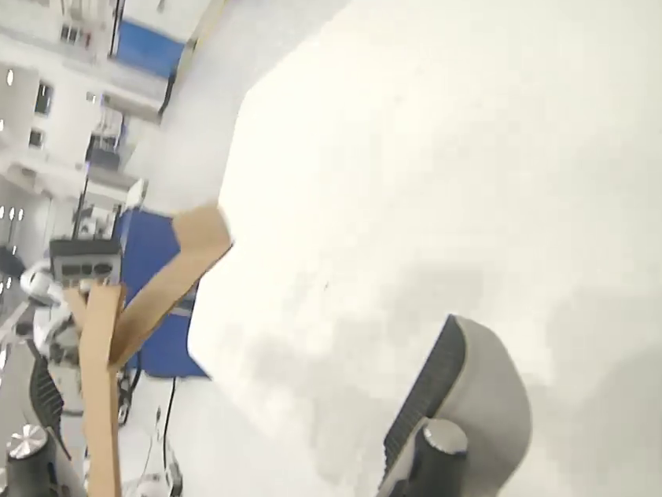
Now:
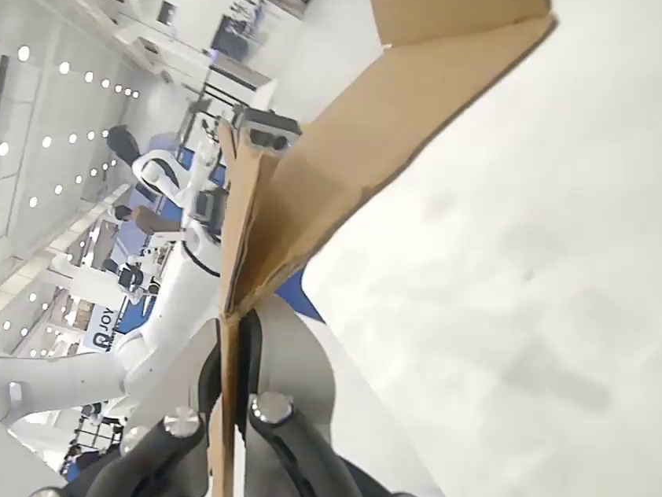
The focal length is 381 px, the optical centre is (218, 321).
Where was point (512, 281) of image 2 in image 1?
[313, 292]
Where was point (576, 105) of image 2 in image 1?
[319, 151]
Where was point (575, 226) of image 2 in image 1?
[337, 238]
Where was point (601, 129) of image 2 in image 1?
[336, 163]
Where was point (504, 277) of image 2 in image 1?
[308, 291]
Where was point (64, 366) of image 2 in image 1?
out of view
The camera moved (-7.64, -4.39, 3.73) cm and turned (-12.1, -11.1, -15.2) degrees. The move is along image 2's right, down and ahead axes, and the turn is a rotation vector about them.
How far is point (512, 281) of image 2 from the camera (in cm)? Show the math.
In image 1: (313, 292)
Lens distortion: small
Without the rotation = (313, 292) rotated by (12.1, 11.1, 15.2) degrees = (417, 244)
Parallax in x = 417 − 512 = -95 px
Pixels from centre = 417 − 218 = 199 px
Depth = (focal length × move right − pixels from centre × move ahead) / parallax = (381 × (-7.64) − 199 × 3.73) / (-95) = (-2910.84 − 742.27) / (-95) = -3653.11 / (-95) = 38.5 cm
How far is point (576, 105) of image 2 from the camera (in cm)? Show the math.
In image 1: (319, 151)
Lens distortion: too large to triangulate
Depth ≈ 36.8 cm
